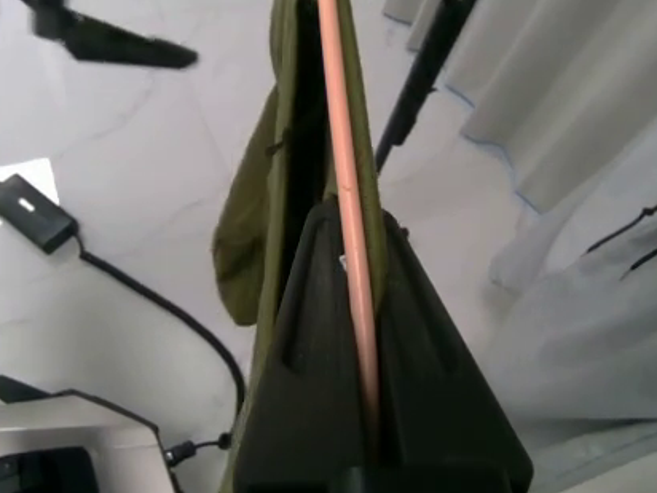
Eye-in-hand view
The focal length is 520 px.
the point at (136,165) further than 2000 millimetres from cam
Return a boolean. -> false
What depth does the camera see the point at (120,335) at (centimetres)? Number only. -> 111.8
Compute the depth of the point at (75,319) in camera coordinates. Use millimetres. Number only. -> 1104
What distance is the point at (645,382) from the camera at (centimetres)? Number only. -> 39.4
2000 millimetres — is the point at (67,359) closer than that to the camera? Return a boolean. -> true
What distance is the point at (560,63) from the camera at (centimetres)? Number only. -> 132.4
